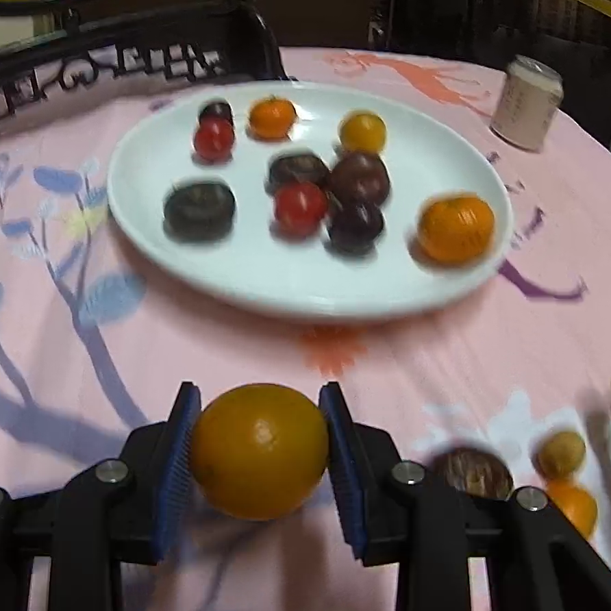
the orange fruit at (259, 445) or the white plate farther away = The white plate
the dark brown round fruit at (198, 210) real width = 3.8 cm
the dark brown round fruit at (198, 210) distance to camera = 21.8 cm
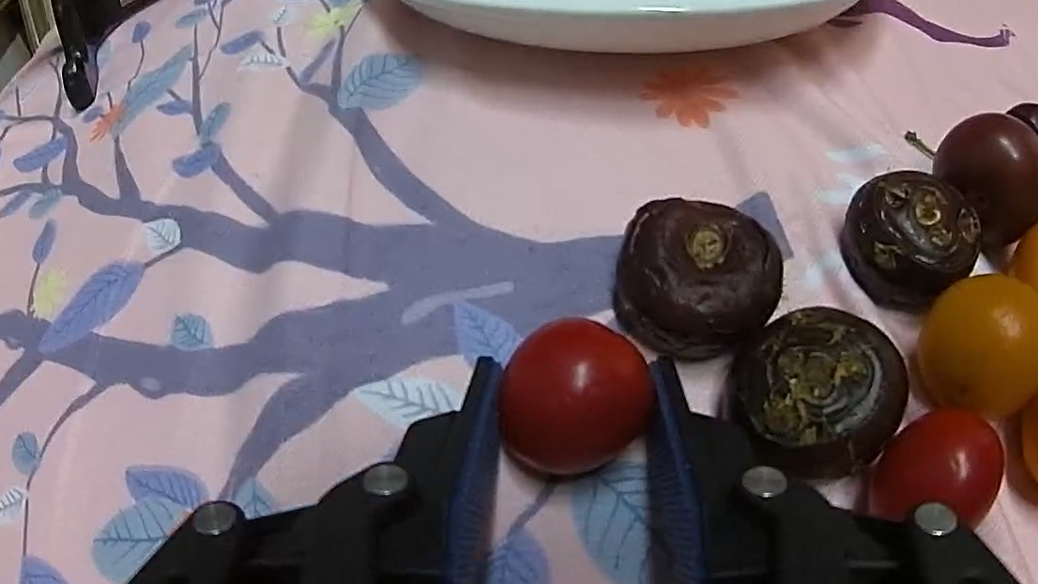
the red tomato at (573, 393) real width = 3.0 cm
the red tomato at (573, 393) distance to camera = 10.3 cm
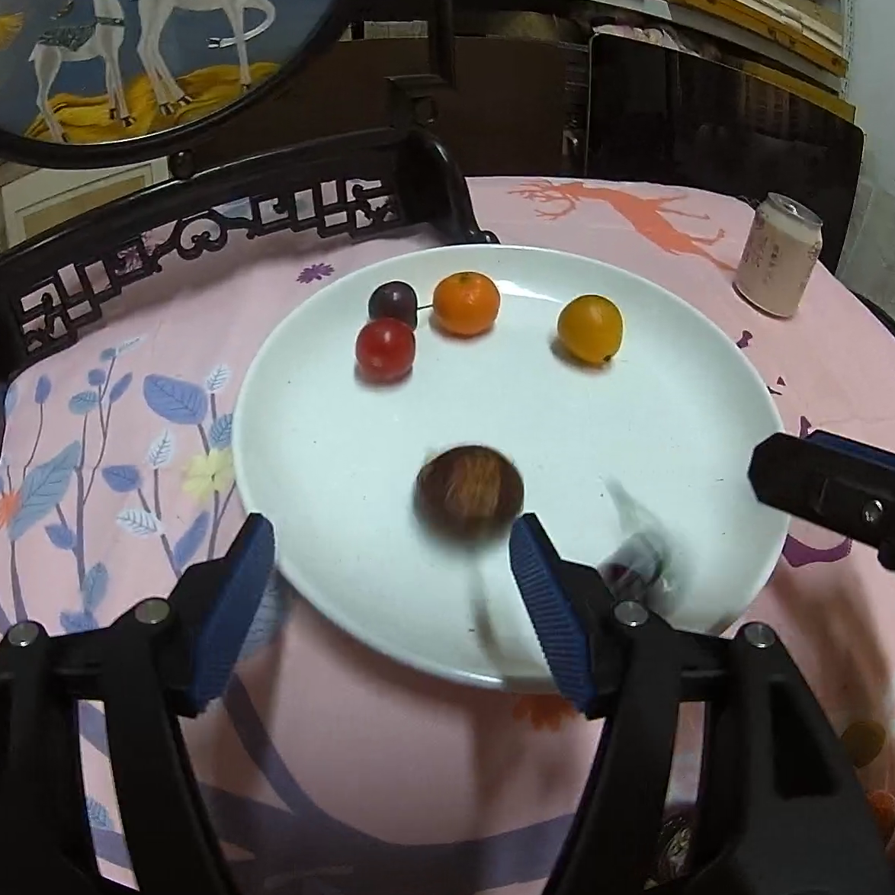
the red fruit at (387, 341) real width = 2.9 cm
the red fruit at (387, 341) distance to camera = 22.3 cm
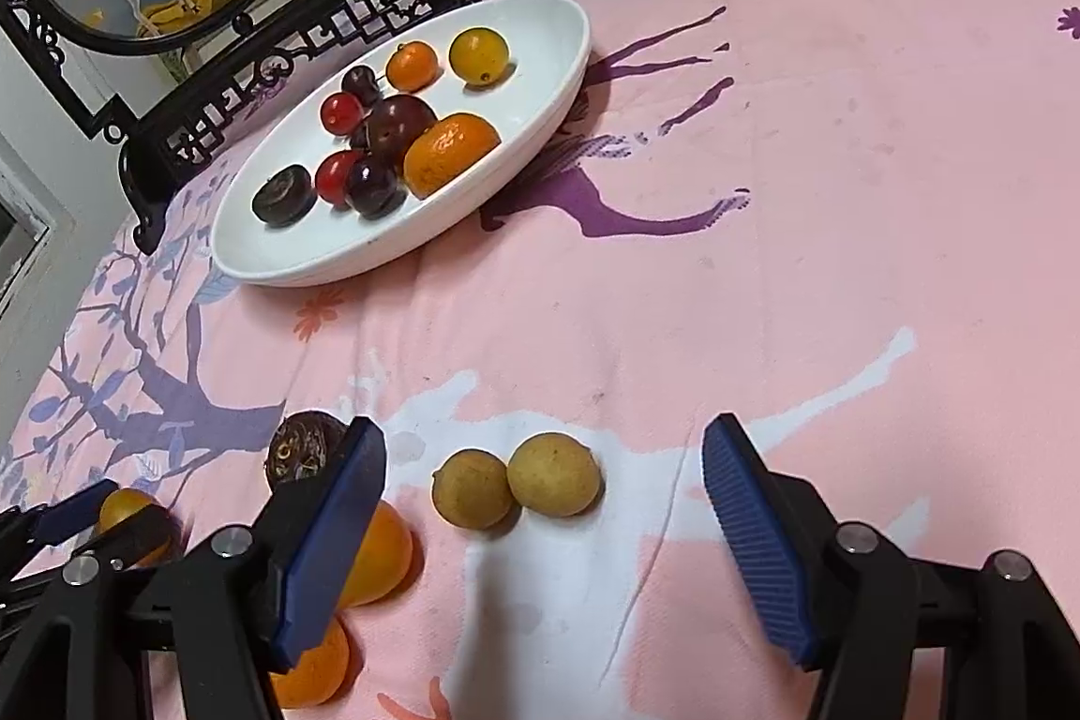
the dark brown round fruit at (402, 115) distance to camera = 28.1 cm
